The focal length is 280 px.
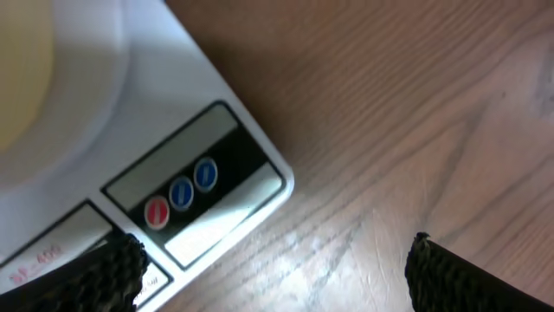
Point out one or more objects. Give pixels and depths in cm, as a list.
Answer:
- scale (138, 95): 12.2 cm

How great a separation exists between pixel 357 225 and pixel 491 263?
0.354 ft

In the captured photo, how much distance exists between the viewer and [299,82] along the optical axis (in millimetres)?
161

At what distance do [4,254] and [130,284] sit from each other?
0.245ft

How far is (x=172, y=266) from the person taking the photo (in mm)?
136

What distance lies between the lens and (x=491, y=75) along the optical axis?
188 mm

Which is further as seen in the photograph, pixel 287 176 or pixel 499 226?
pixel 499 226

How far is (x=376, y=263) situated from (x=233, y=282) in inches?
3.52

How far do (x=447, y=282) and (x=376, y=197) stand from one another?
3.94 inches

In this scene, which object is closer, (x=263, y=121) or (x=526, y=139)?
(x=263, y=121)

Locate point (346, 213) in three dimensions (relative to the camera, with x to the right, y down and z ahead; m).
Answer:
(0.041, 0.035, 0.171)

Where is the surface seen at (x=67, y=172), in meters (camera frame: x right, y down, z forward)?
(-0.090, 0.007, 0.118)

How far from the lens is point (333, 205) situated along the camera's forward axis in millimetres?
169

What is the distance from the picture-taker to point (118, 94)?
0.385 feet

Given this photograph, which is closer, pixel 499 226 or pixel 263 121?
pixel 263 121

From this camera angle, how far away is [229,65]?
0.153 m

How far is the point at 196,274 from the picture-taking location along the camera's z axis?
0.140m

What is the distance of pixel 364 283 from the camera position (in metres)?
0.175
